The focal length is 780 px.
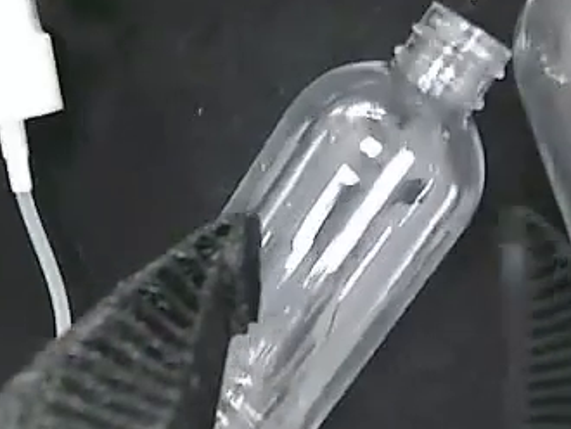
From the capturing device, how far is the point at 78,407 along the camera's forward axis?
0.09 meters

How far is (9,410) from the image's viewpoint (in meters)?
0.09

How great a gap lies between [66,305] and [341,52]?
0.09m

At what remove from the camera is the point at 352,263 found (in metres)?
0.14

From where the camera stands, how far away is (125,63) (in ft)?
0.58

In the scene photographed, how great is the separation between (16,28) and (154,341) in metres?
0.09

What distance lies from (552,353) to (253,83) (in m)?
0.10

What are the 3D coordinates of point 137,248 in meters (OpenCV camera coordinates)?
(-0.035, 0.008, 0.192)

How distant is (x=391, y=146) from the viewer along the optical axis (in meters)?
0.14

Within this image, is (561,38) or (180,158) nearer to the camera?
(561,38)

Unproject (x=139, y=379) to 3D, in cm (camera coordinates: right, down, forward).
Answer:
(-1.8, 2.0, 9.9)

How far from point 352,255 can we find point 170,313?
0.04 metres

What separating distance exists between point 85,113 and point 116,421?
10.5 cm

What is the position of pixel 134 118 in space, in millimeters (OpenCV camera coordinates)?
(-35, -22, 181)

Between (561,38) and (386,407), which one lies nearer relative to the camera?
(561,38)

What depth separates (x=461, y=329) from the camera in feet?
0.61

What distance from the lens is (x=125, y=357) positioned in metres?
0.10

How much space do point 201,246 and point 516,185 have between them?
0.08 meters

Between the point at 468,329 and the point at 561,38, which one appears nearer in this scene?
the point at 561,38

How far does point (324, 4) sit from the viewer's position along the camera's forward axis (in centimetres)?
16.6

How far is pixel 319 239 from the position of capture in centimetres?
14.2
